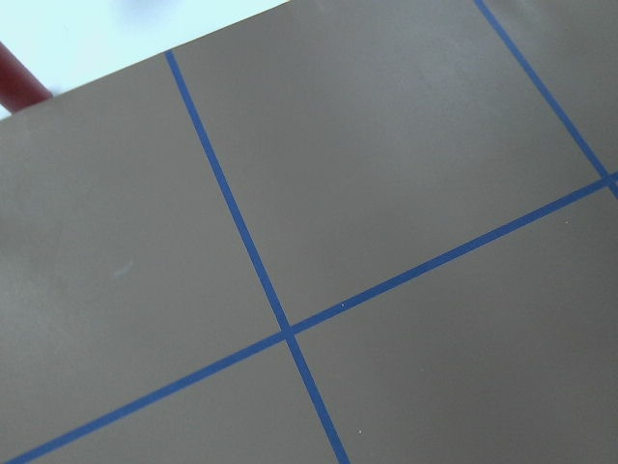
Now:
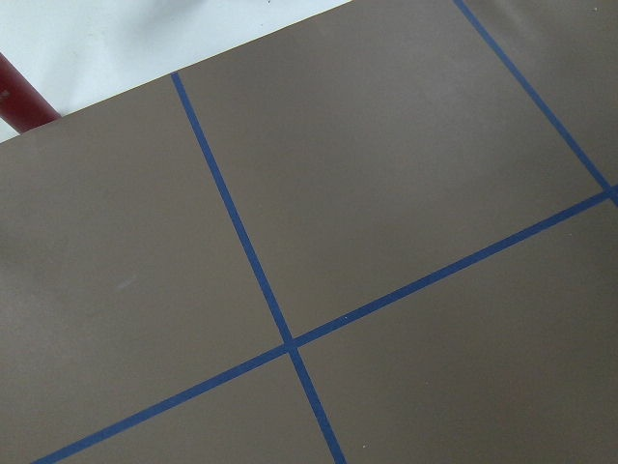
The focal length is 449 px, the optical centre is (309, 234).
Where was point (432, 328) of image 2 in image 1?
[428, 315]
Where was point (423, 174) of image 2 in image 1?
[422, 160]
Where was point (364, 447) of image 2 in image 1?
[361, 431]
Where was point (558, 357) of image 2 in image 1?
[552, 344]
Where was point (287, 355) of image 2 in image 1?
[284, 342]
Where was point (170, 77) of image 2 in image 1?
[164, 56]
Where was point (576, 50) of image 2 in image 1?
[580, 32]
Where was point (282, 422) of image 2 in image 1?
[280, 408]
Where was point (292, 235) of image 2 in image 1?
[289, 221]
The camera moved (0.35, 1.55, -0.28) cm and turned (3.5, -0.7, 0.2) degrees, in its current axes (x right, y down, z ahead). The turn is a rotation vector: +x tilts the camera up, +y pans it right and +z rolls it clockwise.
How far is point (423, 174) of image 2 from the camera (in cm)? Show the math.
Same point in image 1: (422, 160)
Lens distortion: small
Without the rotation = (422, 160) rotated by (-3.5, 0.7, -0.2) degrees = (427, 187)
Disparity in y = 187 - 174 = 13 px
Pixels from centre = 187 - 234 = -47 px
Depth = (focal length · move down - pixels from centre · move ahead) / disparity = (449 · 1.55 - (-47) · (-0.28)) / 13 = (695.95 - 13.16) / 13 = 682.79 / 13 = 52.5 cm
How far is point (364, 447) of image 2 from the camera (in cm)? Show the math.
Same point in image 1: (361, 431)
Lens distortion: small
Without the rotation = (361, 431) rotated by (-3.5, 0.7, -0.2) degrees = (369, 465)
Disparity in y = 465 - 447 = 18 px
Pixels from centre = 465 - 234 = 231 px
Depth = (focal length · move down - pixels from centre · move ahead) / disparity = (449 · 1.55 - 231 · (-0.28)) / 18 = (695.95 - (-64.68)) / 18 = 760.63 / 18 = 42.3 cm
